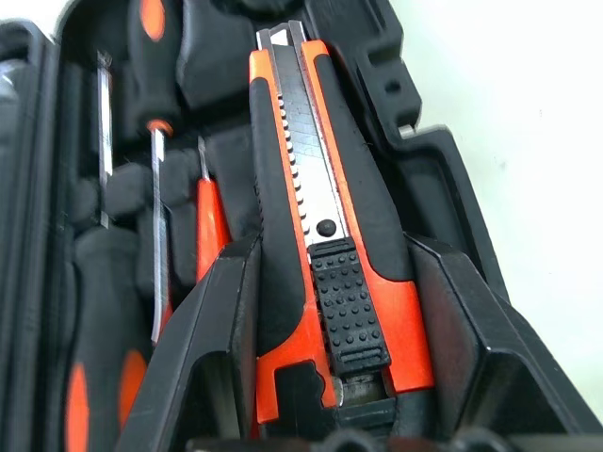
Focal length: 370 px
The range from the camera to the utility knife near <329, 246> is 0.095 m.
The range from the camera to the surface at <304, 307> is 0.087 m.
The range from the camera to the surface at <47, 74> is 0.163 m.
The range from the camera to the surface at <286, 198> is 0.106 m.
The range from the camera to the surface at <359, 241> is 0.096 m.
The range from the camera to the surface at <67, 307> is 0.125 m.
